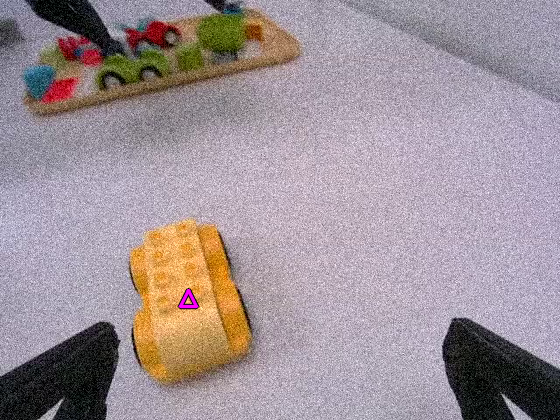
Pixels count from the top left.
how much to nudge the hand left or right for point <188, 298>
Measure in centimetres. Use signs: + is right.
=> -4.9
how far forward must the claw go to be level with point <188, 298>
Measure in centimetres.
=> 7.0
